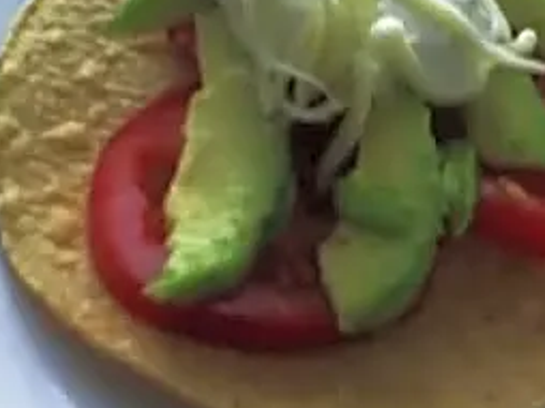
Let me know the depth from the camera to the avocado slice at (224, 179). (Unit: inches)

25.8 inches

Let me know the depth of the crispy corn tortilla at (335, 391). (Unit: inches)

25.6 inches

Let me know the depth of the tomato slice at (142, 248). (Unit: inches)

25.8 inches

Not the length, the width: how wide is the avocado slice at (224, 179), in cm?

2.4 centimeters

